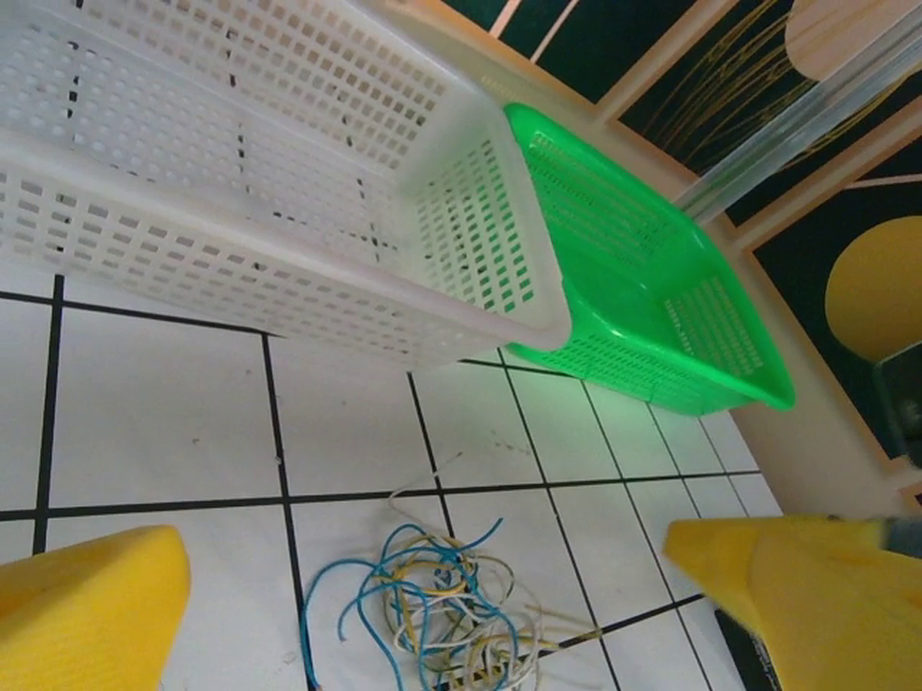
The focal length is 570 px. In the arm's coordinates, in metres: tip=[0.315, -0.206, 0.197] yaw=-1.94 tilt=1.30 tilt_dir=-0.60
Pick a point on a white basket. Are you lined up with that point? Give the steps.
White basket: at (261, 164)
Spot straight below the gripper: below the image
Error right in the image ≈ -0.042 m
Error up in the image ≈ 0.326 m
Image right, in the arm's axes = (cos(yaw), sin(yaw)) = (cos(-1.94), sin(-1.94)) = (-0.361, -0.933)
Image up, in the arm's axes = (-sin(yaw), cos(yaw)) = (0.933, -0.361)
Move = error right * image right + error up * image up = -0.042 * (-0.361, -0.933) + 0.326 * (0.933, -0.361) = (0.319, -0.078) m
Goal = tip + move = (0.315, -0.206) + (0.319, -0.078) = (0.634, -0.284) m
Distance to move = sqrt(0.319^2 + (-0.078)^2) = 0.328 m
Lined up (within 0.02 m)? 0.328 >= 0.02, so no
